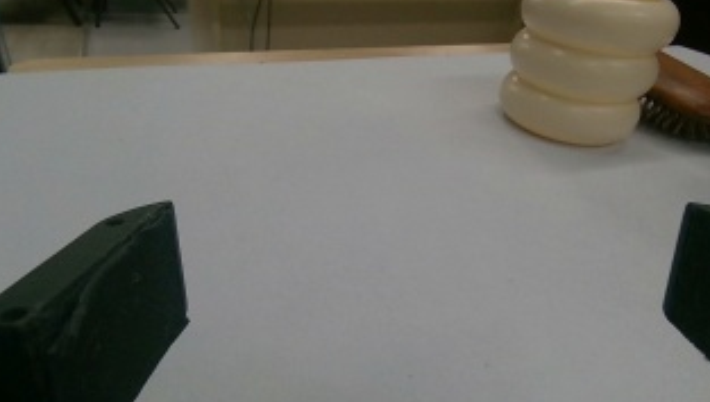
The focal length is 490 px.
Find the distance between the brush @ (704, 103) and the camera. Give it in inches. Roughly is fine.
14 inches from the camera.

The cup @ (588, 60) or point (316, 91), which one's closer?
The cup @ (588, 60) is the nearer one.

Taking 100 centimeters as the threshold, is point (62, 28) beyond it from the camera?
Yes

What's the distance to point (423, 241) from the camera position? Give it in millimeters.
Looks like 239 millimeters.

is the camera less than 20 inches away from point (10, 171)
Yes

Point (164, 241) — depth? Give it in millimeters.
84 millimeters.

